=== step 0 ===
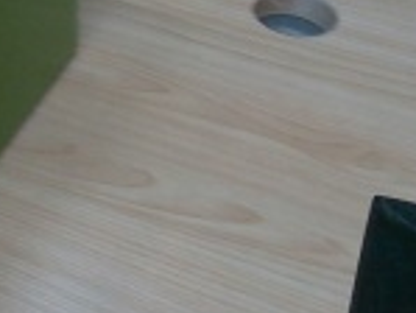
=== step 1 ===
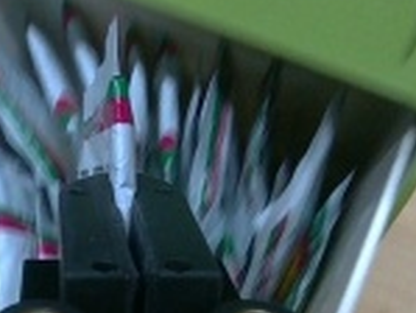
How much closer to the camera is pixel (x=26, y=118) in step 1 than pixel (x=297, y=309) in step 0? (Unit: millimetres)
77 mm.
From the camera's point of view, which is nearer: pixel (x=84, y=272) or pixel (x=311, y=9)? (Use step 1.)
Pixel (x=84, y=272).
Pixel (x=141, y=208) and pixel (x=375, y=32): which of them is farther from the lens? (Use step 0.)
Pixel (x=375, y=32).
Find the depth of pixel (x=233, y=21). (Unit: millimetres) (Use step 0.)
382 mm.
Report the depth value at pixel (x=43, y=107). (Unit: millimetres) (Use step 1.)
179 mm.
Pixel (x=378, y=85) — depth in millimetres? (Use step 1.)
148 mm.
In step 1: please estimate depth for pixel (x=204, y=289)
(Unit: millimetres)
80 mm.
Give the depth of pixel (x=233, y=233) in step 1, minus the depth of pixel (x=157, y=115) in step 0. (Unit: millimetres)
-153 mm.
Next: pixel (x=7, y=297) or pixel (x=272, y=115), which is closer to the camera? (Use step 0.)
Pixel (x=7, y=297).
